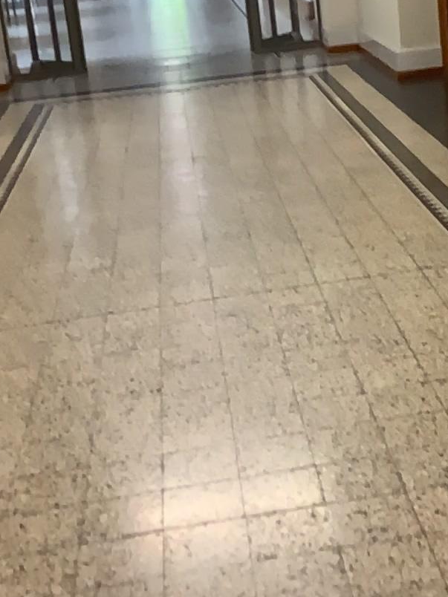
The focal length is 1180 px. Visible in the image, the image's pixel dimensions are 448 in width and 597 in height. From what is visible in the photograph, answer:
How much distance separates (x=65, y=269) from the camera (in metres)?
5.04

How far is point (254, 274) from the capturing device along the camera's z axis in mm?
4677

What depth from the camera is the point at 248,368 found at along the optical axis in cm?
383

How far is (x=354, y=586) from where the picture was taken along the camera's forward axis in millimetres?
2638

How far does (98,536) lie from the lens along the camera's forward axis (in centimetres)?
298

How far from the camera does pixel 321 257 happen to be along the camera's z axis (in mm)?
4760

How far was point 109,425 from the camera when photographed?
3.57 m
